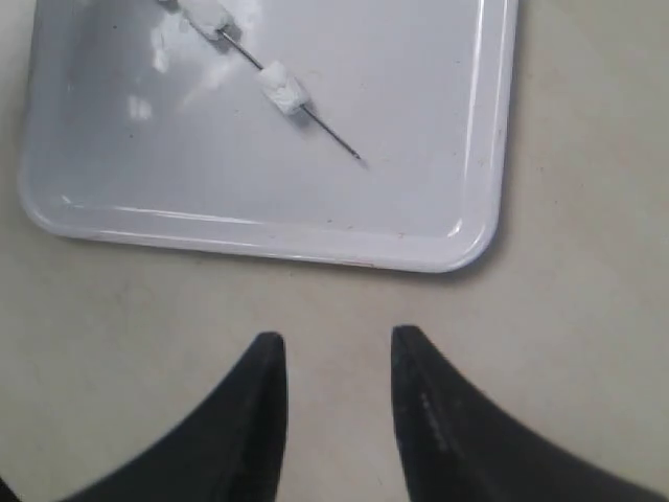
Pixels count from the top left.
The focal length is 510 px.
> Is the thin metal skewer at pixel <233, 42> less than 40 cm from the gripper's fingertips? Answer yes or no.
yes
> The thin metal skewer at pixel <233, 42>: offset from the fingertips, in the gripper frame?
5.4 cm to the left; 7.1 cm up; 20.4 cm forward
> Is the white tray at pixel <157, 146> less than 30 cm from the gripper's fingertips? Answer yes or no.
yes
